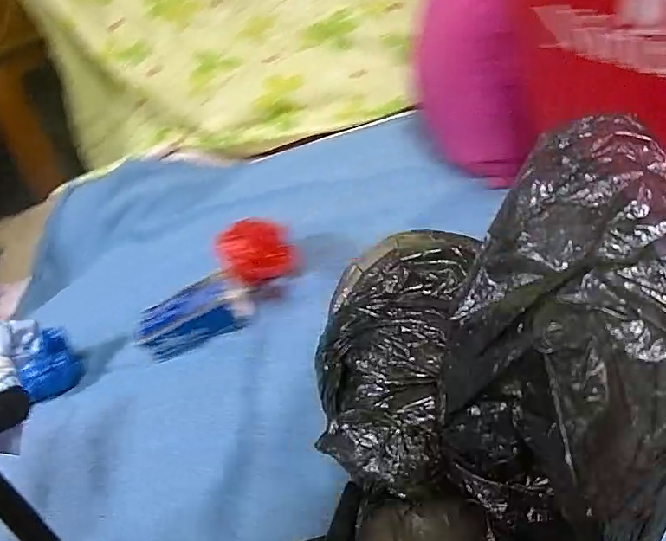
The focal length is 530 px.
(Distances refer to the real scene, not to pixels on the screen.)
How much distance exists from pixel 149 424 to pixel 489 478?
0.371 meters

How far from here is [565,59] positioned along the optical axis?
0.337 metres

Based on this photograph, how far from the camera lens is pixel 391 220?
51.0 cm

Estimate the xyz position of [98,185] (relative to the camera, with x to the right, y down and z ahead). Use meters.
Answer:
(-0.412, -0.158, 0.861)

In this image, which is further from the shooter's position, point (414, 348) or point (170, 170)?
point (170, 170)

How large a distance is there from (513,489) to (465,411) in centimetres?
1.3

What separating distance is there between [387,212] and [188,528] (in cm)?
34.9

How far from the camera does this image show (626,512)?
5.8 centimetres

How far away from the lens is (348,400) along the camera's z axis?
10.1 centimetres

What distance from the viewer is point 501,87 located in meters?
0.482

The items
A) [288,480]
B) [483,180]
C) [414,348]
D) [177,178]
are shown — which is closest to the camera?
[414,348]

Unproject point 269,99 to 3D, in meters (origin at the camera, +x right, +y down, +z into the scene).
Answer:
(-0.128, -0.324, 0.977)

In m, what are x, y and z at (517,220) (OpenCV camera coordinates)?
(0.028, -0.008, 0.078)

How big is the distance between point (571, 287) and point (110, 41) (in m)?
1.201

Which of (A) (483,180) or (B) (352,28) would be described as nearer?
(A) (483,180)

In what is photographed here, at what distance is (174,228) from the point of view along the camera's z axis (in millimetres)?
749

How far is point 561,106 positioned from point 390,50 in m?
0.655

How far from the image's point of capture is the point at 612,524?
0.058 meters

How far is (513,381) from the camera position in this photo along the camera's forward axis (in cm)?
6.5

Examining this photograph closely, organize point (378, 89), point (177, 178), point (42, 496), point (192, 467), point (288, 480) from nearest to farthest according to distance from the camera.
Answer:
point (288, 480) < point (192, 467) < point (42, 496) < point (177, 178) < point (378, 89)

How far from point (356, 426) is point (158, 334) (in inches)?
14.60

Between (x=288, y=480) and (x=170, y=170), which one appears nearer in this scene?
(x=288, y=480)

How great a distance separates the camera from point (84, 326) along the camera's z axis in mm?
600
